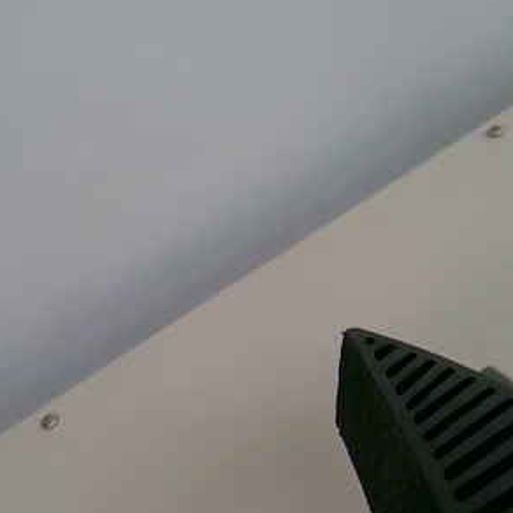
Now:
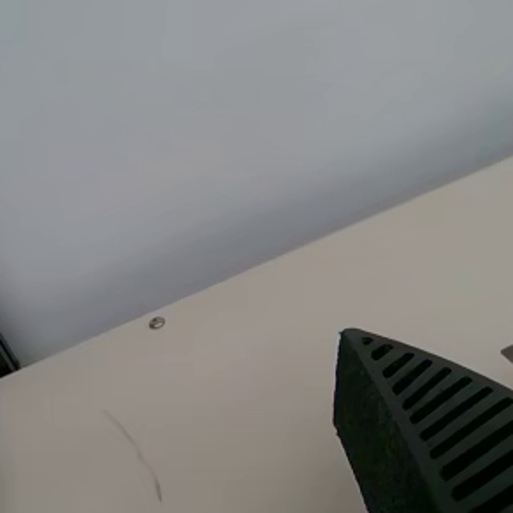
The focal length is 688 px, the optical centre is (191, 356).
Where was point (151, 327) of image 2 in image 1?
[44, 428]
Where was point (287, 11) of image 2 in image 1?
[140, 73]
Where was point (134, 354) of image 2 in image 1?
[30, 463]
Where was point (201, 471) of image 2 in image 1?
out of view
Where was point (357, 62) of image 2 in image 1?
[222, 114]
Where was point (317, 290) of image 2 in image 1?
[216, 366]
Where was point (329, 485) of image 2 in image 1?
out of view
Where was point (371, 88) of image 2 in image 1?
[241, 138]
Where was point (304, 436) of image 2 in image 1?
out of view
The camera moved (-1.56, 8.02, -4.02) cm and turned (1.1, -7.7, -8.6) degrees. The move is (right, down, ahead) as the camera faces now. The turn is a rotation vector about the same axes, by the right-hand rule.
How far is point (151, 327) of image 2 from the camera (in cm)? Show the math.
Match in image 1: (44, 428)
Lens distortion: small
With the camera's turn undone = (44, 428) rotated by (-1.1, 7.7, 8.6) degrees = (128, 424)
Parallax in y = 424 − 327 = 97 px
Pixels from centre = 424 − 356 = 68 px
Depth = (focal length × move down − pixels from centre × move ahead) ÷ parallax = (688 × 8.02 − 68 × (-4.02)) ÷ 97 = (5517.76 − (-273.36)) ÷ 97 = 5791.12 ÷ 97 = 59.7 cm
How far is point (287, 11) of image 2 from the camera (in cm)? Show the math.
Match in image 1: (140, 73)
Lens distortion: small
With the camera's turn undone = (140, 73) rotated by (-1.1, 7.7, 8.6) degrees = (274, 90)
Parallax in y = 90 − 11 = 79 px
Pixels from centre = 90 − 356 = -266 px
Depth = (focal length × move down − pixels from centre × move ahead) ÷ parallax = (688 × 8.02 − (-266) × (-4.02)) ÷ 79 = (5517.76 − 1069.32) ÷ 79 = 4448.44 ÷ 79 = 56.3 cm
